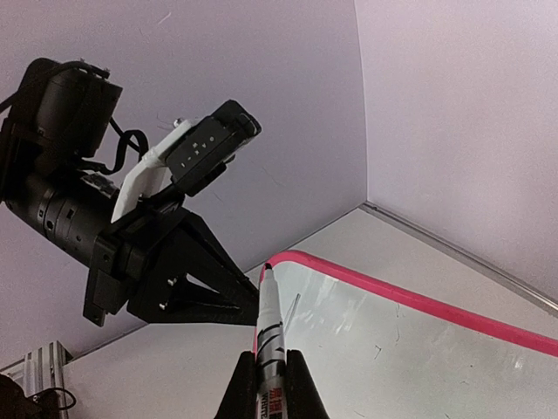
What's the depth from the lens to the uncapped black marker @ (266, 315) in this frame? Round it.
About 4 inches.

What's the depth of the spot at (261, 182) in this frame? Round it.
About 21 inches.

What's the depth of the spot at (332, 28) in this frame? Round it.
About 19 inches.

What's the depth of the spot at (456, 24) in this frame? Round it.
About 14 inches.

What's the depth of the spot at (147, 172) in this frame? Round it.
About 6 inches.

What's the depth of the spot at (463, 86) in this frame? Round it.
About 16 inches.

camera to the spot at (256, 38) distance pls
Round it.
That's 17 inches.

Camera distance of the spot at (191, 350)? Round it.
Roughly 17 inches.

